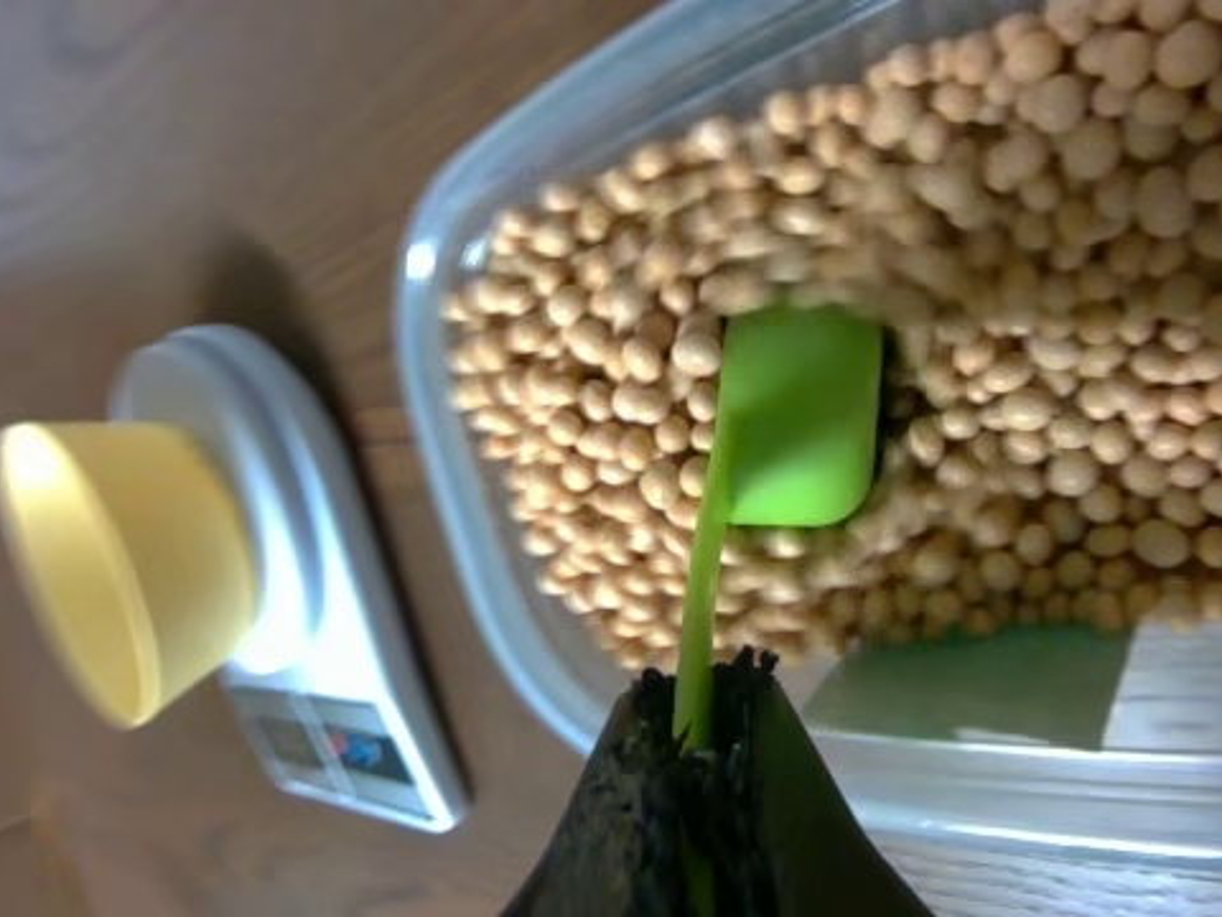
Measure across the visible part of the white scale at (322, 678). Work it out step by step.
True size ~ 21.8 cm
Opposite edges: (186, 329), (386, 819)
Size in the image = sqrt((386 - 186)**2 + (819 - 329)**2) = 529 px
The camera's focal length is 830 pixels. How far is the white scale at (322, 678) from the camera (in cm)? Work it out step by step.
Depth = focal length * true size / size in the image = 830 * 21.8 / 529 = 34.2 cm
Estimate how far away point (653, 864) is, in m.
0.062
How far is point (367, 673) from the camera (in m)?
0.314
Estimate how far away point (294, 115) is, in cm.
28.9
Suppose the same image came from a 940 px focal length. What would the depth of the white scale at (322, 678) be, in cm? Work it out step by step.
Depth = focal length * true size / size in the image = 940 * 21.8 / 529 = 38.7 cm
